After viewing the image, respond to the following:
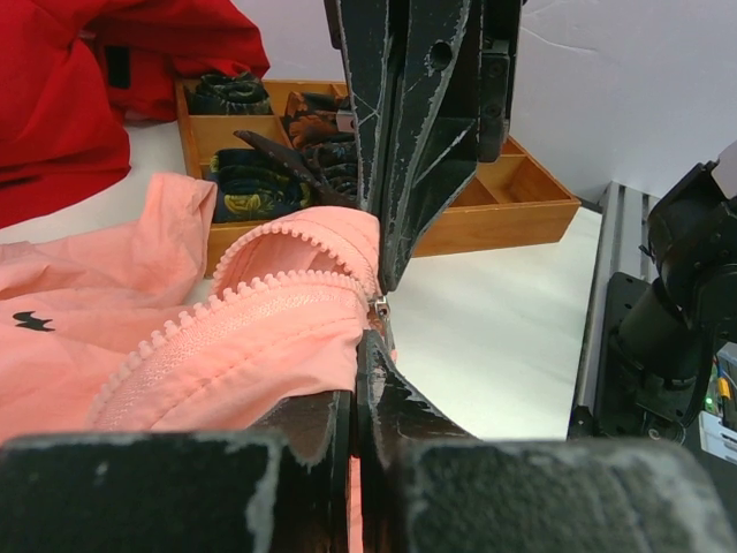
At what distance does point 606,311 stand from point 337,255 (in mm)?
351

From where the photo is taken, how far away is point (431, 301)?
40.6cm

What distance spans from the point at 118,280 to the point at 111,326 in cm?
7.2

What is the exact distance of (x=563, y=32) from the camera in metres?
0.562

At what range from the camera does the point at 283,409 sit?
0.088 meters

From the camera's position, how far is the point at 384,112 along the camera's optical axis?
17.3 cm

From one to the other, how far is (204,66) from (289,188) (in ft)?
0.631

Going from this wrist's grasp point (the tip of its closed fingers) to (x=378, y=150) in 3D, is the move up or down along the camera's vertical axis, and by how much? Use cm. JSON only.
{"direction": "up", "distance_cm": 6.3}

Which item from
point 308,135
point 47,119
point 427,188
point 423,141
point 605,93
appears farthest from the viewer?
point 605,93

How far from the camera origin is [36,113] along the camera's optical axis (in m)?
0.342

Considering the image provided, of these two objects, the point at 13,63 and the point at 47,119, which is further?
the point at 47,119

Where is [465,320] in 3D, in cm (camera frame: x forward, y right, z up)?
(39.7, 7.7, -3.5)

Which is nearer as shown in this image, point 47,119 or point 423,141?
point 423,141

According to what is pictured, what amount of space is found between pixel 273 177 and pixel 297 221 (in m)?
0.269

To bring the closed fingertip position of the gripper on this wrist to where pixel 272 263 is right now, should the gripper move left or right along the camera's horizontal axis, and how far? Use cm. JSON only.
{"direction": "left", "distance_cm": 2.8}

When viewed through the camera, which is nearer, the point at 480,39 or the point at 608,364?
the point at 480,39

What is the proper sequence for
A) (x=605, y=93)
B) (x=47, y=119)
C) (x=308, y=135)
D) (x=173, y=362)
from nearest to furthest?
(x=173, y=362), (x=47, y=119), (x=308, y=135), (x=605, y=93)

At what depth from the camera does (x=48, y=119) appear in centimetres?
35.2

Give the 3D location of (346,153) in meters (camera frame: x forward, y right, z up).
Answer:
(0.428, -0.020, 0.105)

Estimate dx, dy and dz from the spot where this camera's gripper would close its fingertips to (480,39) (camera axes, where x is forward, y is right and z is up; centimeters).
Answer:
(3.0, 4.4, 10.5)

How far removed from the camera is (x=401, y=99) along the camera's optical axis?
0.170 meters

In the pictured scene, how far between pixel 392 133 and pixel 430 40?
32 mm

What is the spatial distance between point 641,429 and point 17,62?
19.13 inches

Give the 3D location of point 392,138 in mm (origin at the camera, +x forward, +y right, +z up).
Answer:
(173, 8, 48)

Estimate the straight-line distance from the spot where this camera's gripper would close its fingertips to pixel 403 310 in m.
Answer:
0.245

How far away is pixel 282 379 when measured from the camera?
0.099m

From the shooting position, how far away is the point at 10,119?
32.7cm
